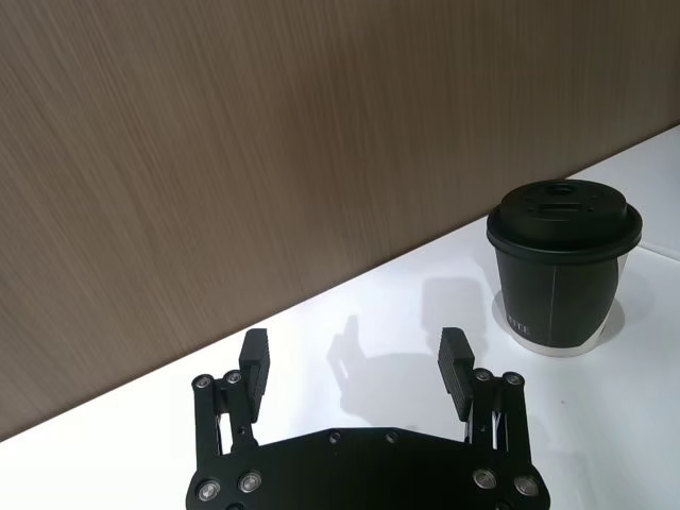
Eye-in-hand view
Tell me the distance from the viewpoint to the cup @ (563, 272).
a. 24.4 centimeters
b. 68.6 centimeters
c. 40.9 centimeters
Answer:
a
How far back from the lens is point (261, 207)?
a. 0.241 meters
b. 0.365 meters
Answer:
b
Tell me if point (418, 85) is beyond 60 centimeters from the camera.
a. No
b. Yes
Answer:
a
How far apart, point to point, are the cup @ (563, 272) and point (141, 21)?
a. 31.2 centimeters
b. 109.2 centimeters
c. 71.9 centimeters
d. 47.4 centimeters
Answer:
a
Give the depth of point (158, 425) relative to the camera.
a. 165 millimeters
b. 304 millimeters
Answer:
b
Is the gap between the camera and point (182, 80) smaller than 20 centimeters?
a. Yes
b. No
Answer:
b
